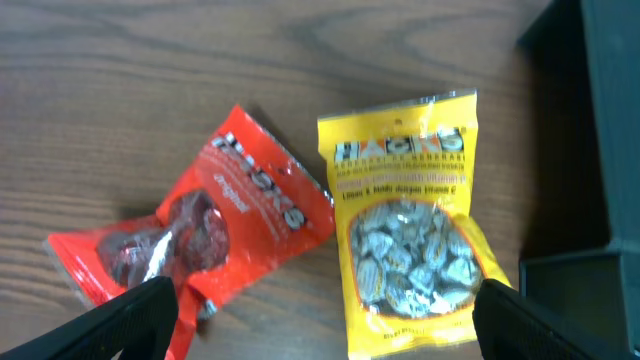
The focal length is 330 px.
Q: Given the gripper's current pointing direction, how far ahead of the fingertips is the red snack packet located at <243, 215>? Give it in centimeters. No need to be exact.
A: Approximately 10 cm
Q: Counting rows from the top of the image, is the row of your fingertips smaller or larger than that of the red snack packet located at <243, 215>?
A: Larger
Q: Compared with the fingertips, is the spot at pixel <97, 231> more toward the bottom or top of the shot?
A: Top
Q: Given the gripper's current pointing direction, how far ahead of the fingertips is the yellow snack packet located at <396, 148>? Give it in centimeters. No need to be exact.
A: Approximately 14 cm
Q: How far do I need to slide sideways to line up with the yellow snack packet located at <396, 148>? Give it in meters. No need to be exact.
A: 0.05 m to the right
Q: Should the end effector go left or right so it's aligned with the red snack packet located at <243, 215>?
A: Left
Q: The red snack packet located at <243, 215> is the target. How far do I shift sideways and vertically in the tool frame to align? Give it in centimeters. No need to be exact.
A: 5 cm to the left and 4 cm down
